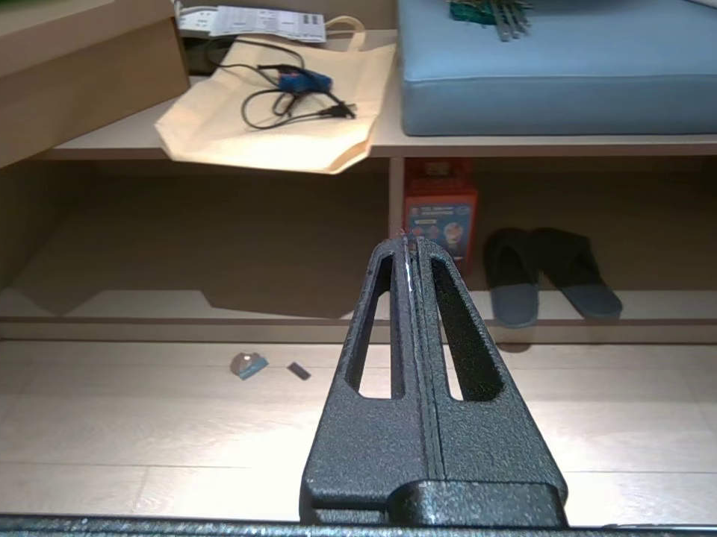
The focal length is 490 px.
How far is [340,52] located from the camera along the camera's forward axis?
0.922 metres

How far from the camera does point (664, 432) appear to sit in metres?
0.793

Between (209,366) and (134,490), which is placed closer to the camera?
(134,490)

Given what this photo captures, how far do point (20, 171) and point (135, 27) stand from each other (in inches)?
20.37

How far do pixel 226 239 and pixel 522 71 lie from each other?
2.266 ft

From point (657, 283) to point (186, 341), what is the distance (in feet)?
3.029

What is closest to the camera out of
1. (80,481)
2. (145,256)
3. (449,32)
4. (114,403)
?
(449,32)

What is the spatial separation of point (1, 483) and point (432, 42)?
0.943 m

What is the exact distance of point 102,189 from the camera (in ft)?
4.023

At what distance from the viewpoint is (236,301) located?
3.106 ft

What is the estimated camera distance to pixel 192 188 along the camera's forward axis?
1213 millimetres

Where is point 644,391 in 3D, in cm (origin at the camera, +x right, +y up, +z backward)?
(50.7, -21.7, -85.3)

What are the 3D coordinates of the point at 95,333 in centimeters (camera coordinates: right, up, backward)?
(-50.9, -12.6, -95.5)

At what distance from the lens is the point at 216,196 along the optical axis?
1.183 m

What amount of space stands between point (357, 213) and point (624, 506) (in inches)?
29.08

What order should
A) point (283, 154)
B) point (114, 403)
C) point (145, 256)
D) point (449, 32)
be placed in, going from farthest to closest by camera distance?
point (145, 256) → point (114, 403) → point (449, 32) → point (283, 154)

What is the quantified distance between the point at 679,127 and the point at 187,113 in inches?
26.97

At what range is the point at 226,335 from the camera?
3.109 ft

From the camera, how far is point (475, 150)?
670 mm

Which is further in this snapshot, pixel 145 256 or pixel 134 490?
pixel 145 256

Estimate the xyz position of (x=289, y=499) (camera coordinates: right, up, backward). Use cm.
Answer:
(-10.4, -34.9, -73.8)

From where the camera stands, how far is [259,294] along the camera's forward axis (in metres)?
0.953

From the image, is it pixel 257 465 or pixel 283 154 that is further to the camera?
pixel 257 465
